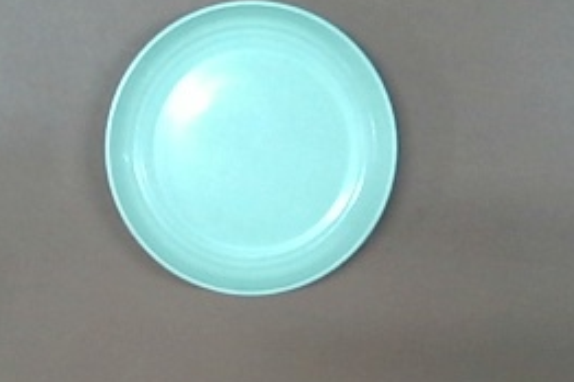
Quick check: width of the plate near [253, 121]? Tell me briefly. Maybe 19.8 cm.
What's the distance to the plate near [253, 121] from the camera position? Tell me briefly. 59.5 cm or so.
